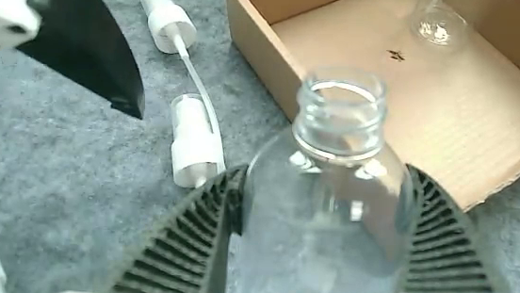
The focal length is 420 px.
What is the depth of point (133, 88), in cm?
15.4
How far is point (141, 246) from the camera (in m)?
0.092
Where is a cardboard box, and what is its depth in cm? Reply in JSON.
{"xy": [483, 112], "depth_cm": 24.4}
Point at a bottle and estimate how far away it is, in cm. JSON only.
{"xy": [329, 195], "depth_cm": 10.7}
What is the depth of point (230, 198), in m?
0.117
